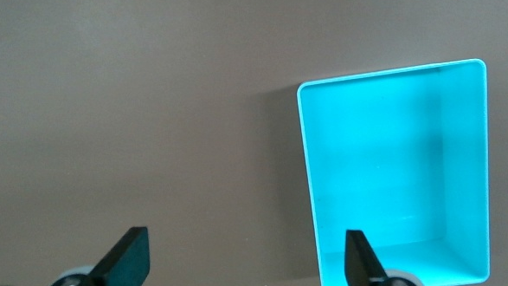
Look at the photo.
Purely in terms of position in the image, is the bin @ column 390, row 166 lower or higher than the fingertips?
higher
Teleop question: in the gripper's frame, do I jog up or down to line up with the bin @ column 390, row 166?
down
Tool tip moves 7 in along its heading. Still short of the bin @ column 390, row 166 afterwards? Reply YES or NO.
YES
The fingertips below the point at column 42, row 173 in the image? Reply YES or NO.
YES
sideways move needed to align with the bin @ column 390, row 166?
21 cm to the right
